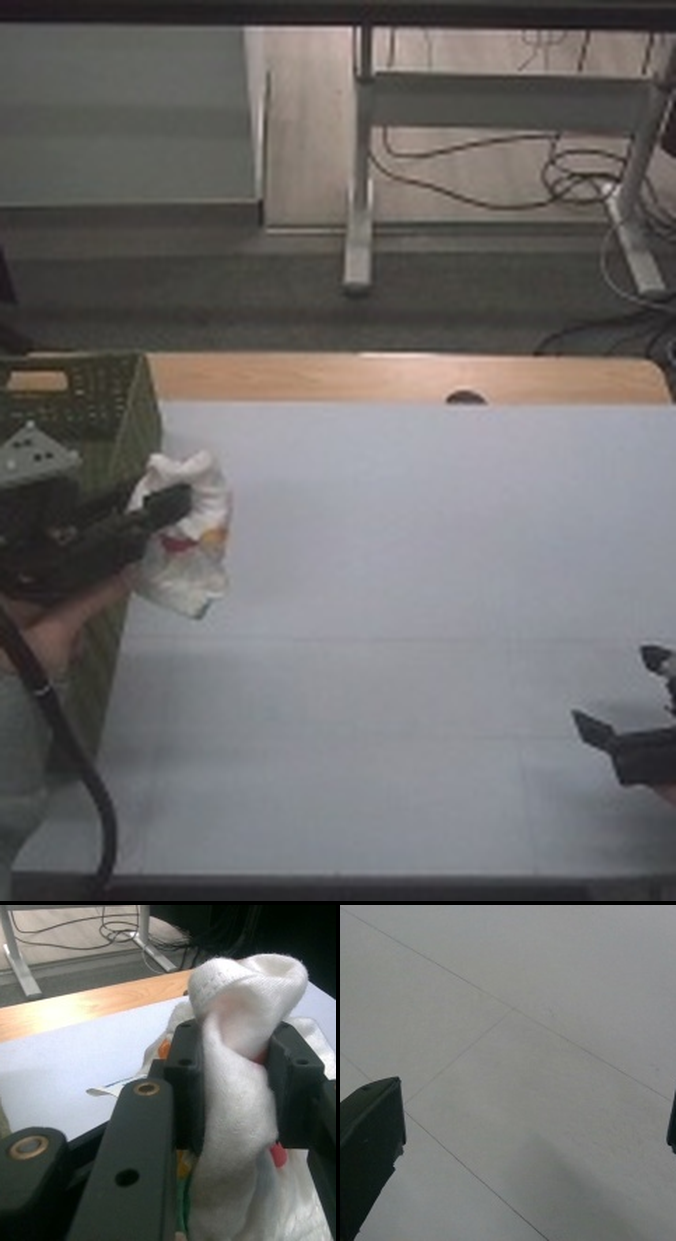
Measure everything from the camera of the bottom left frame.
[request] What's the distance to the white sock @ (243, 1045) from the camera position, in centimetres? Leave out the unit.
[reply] 9.9
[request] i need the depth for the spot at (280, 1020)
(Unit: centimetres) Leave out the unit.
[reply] 10.0
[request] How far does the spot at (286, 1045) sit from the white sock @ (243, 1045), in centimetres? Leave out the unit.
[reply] 1.5
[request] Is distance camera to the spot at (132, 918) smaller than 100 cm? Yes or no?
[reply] no
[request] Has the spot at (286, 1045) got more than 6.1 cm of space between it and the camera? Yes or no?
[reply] yes
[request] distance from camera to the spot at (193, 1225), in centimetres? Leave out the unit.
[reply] 9.6
